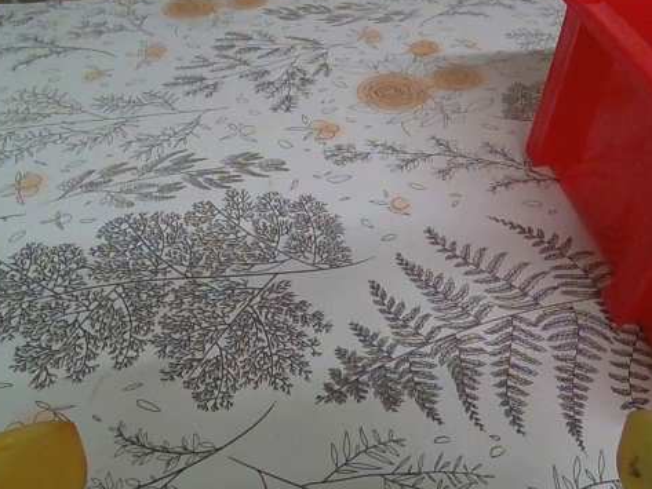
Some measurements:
**Question:** Estimate depth: the surface at (53, 230). (Unit: centimetres)
**Answer:** 23.6 cm

**Question:** When you look at this photo, can you tell me which of the two, the surface at (68, 120) or the surface at (133, 467), is positioned farther away from the camera that took it?
**Answer:** the surface at (68, 120)

**Question:** So which is further, the surface at (141, 459) or the surface at (309, 59)?
**Answer:** the surface at (309, 59)

